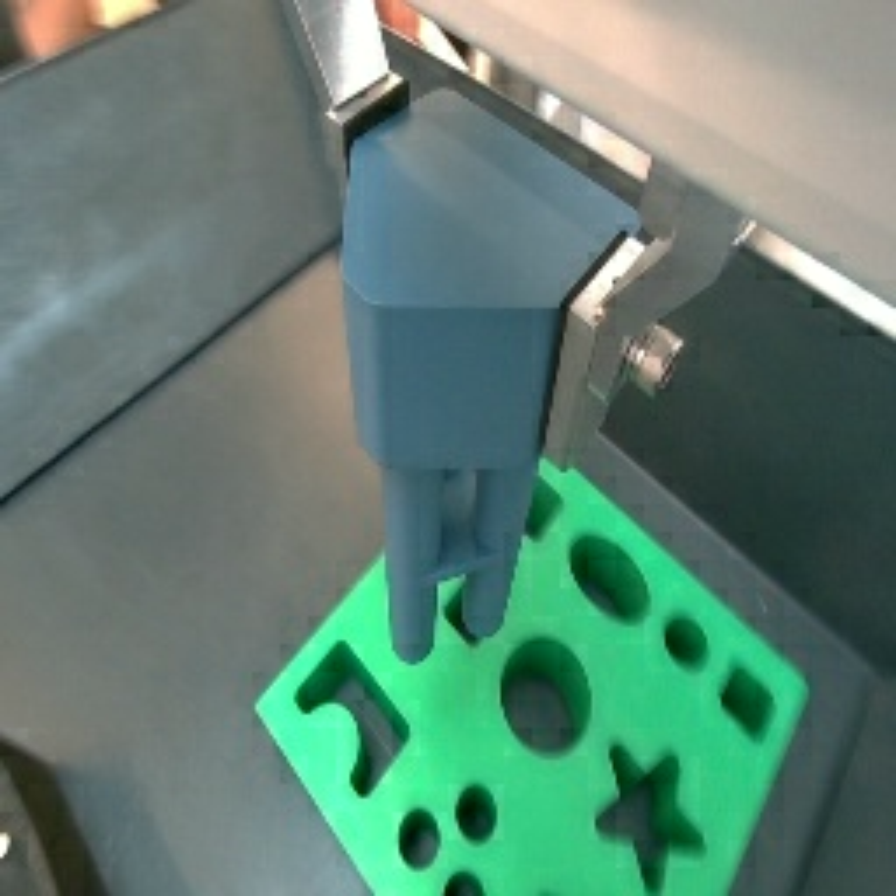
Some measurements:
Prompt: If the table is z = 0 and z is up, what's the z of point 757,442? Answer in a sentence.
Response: Its height is 3 in.

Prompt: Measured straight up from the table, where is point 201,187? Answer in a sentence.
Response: Its height is 3 in.

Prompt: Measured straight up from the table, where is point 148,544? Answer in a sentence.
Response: Its height is 0 in.

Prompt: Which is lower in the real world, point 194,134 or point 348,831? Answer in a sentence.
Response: It's point 348,831.

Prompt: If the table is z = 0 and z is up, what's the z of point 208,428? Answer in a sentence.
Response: It's 0 in up.

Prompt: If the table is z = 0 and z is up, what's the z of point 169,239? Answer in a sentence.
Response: It's 2 in up.

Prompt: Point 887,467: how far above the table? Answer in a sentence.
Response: Its height is 4 in.

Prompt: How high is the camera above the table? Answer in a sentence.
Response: The camera is at 15 in.

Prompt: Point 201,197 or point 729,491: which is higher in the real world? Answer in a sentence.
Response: It's point 201,197.

